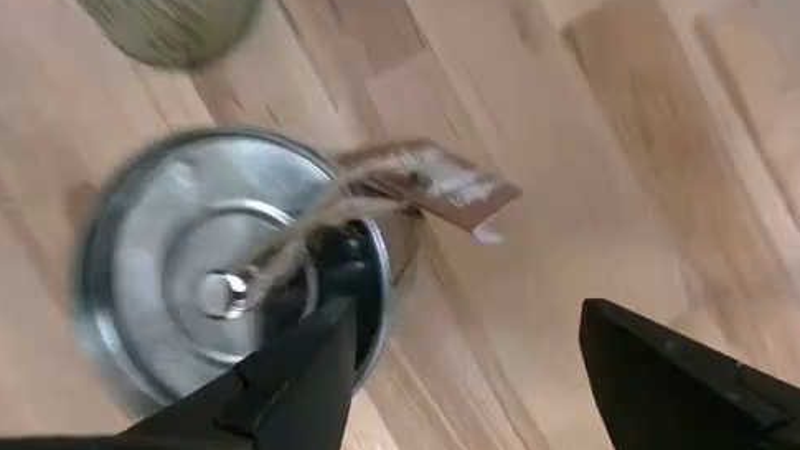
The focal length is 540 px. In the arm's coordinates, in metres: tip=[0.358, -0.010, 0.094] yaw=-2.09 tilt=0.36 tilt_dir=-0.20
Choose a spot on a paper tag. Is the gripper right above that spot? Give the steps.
Paper tag: at (452, 190)
Where the gripper would land: (486, 270)
Gap right in the picture ≈ -0.008 m
Gap up in the picture ≈ 0.028 m
Picture right, in the arm's axes = (cos(yaw), sin(yaw)) = (cos(-2.09), sin(-2.09)) = (-0.496, -0.868)
Picture up, in the arm's axes = (-sin(yaw), cos(yaw)) = (0.868, -0.496)
Move = gap right × picture right + gap up × picture up = -0.008 × (-0.496, -0.868) + 0.028 × (0.868, -0.496) = (0.028, -0.007) m
New position = tip + move = (0.358, -0.010) + (0.028, -0.007) = (0.386, -0.017) m
Length of the move = √(0.028² + (-0.007)²) = 0.029 m
Lined up (within 0.02 m)? 0.029 ≥ 0.02, so no
